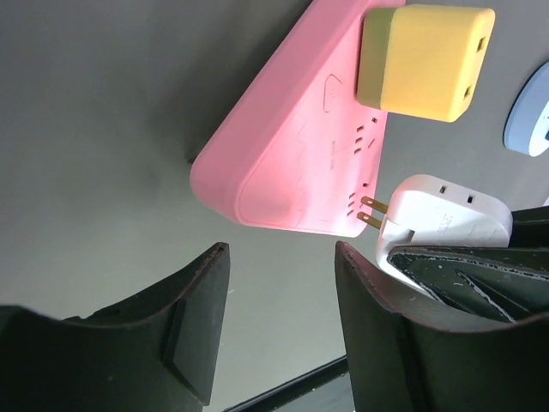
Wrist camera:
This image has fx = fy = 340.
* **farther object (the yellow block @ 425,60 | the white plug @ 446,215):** The white plug
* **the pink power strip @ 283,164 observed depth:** 13.8 centimetres
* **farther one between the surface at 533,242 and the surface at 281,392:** The surface at 281,392
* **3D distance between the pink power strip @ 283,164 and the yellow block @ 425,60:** 6.7 centimetres
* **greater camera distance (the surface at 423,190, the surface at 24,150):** The surface at 423,190
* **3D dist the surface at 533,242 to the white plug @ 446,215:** 4.3 centimetres
